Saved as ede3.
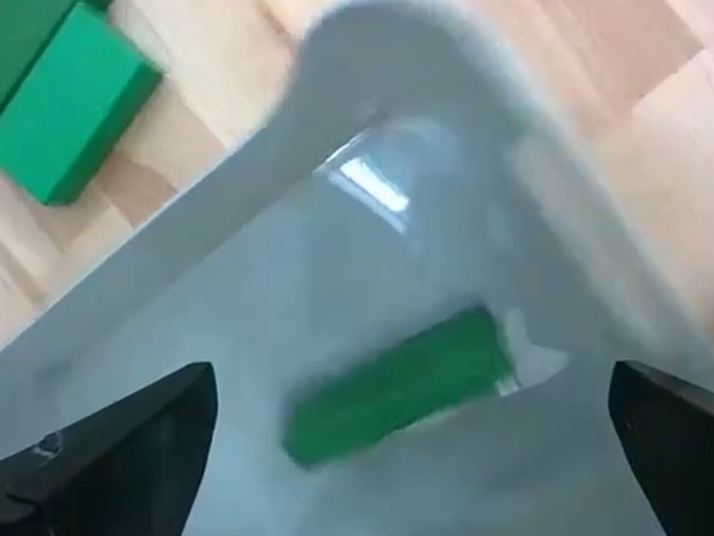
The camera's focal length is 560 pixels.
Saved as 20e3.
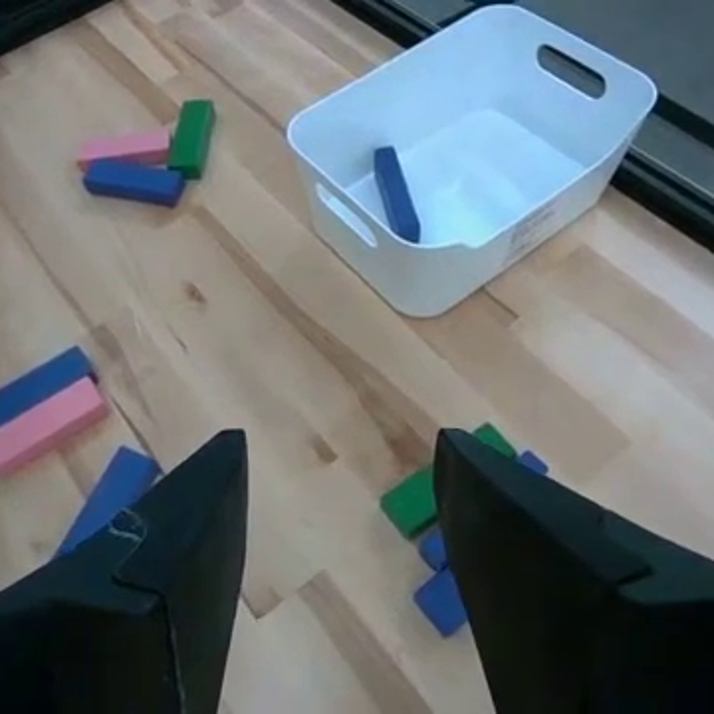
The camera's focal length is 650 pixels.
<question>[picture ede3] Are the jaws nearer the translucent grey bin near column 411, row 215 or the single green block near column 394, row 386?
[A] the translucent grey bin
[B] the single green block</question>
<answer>[B] the single green block</answer>
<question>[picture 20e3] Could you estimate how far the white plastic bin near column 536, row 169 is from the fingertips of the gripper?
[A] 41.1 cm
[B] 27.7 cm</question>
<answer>[A] 41.1 cm</answer>
